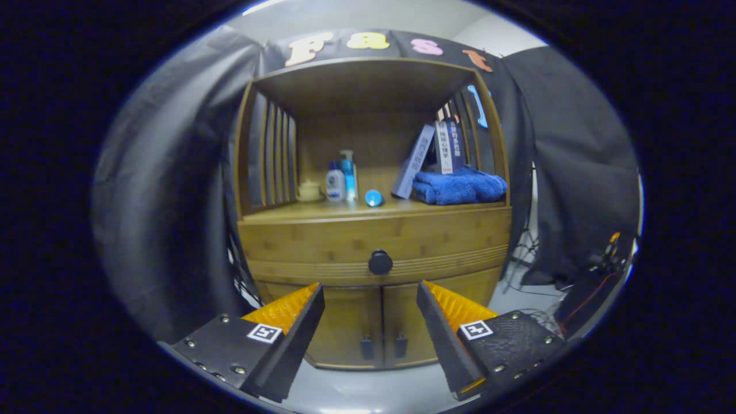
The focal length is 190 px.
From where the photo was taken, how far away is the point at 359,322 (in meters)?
0.344

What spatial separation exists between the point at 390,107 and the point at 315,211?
509 mm

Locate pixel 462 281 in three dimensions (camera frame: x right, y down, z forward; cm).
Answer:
(18.0, 15.4, 32.8)

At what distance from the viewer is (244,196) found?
12.39 inches

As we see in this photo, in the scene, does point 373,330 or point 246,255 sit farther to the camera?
point 373,330

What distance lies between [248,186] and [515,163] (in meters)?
1.118

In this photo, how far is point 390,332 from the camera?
1.164ft

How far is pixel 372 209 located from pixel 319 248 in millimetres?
124

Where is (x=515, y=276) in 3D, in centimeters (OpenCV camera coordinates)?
(106.8, 53.3, 103.1)

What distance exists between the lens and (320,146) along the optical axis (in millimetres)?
624

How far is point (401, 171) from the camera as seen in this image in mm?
608

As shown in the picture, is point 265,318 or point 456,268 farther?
point 456,268

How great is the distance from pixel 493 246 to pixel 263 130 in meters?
0.609

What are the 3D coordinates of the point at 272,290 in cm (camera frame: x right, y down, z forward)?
(-21.0, 18.2, 32.4)

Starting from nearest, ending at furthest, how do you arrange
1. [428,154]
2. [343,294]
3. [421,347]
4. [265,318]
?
[265,318] < [343,294] < [421,347] < [428,154]

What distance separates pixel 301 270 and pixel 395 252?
0.174m

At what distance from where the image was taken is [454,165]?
472 millimetres

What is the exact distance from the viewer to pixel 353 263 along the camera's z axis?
0.314 metres

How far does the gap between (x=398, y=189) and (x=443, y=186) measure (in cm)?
20.8

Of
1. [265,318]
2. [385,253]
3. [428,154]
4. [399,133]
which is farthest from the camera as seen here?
[399,133]

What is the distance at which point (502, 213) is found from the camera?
0.996 ft

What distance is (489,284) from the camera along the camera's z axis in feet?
1.098

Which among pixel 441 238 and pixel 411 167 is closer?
pixel 441 238
